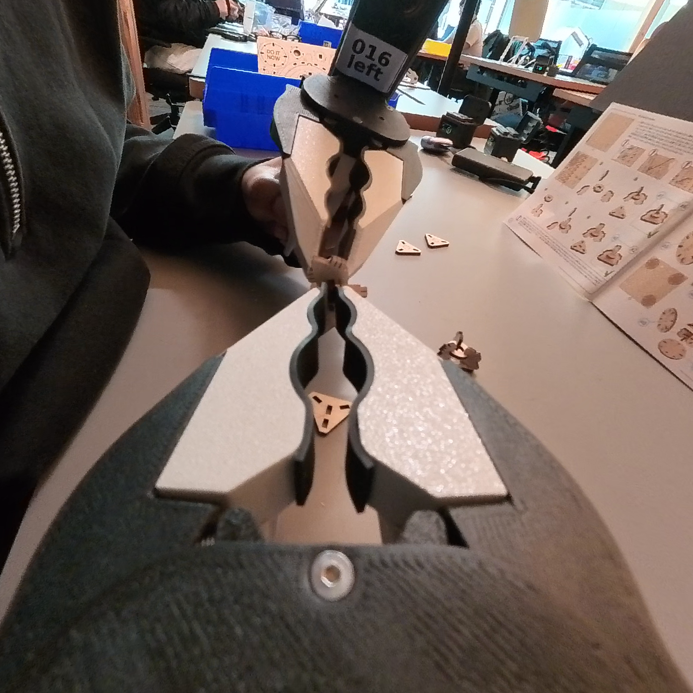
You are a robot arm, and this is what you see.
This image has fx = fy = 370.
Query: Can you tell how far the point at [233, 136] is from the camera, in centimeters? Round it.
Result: Looks like 53 cm.
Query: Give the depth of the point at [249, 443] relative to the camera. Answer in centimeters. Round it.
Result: Around 7 cm.
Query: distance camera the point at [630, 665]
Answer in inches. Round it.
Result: It's roughly 2 in from the lens.
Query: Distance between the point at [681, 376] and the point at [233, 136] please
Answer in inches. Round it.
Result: It's about 24 in.
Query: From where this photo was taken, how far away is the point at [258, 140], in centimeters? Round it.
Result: Its depth is about 54 cm.
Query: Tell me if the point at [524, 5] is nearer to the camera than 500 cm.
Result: Yes
